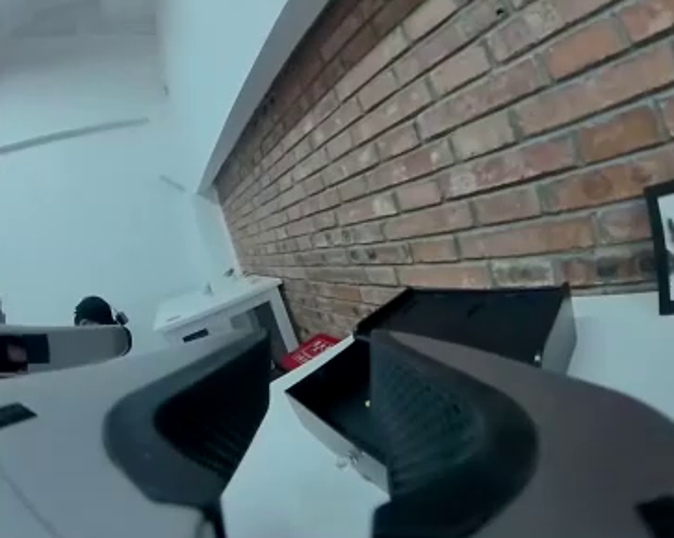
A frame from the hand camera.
Q1. What's the camera depth reading for point (x=95, y=4) in millimeters?
A1. 1086

Q2. Estimate the distance between the camera and point (x=260, y=334). Measure in millimeters.
A2. 100

Q3. Work out how far point (x=97, y=256) is from the camera's viewpoint. Measure in millimeters.
A3. 1555

Q4. is the camera less than 300 mm away from point (x=88, y=336)
Return a boolean.
A4. True

Q5. Give me the range from the camera to point (x=413, y=327). Measure in millimeters.
A5. 358

